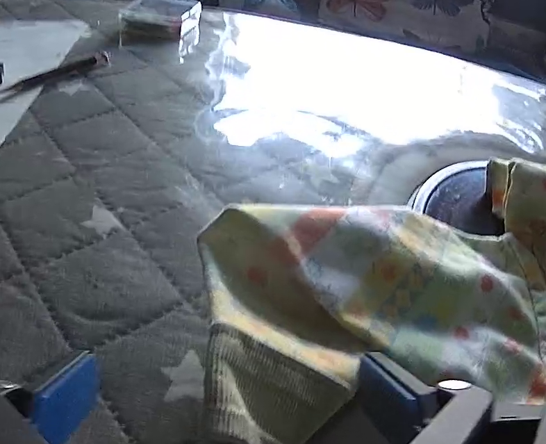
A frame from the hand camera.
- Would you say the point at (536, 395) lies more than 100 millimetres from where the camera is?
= Yes
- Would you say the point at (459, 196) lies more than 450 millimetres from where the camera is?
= No
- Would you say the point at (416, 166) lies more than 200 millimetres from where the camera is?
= Yes
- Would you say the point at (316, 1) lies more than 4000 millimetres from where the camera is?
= No
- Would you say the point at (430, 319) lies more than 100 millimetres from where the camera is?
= Yes
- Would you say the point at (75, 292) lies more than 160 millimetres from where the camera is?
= Yes
